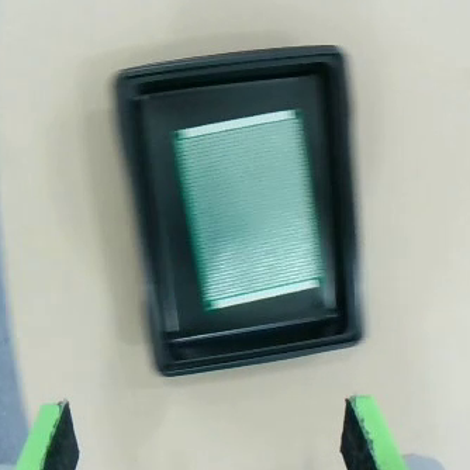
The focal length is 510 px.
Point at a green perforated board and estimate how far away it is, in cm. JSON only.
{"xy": [244, 170], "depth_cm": 32.0}
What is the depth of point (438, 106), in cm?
32.0
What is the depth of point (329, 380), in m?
0.358
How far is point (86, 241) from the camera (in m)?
0.326
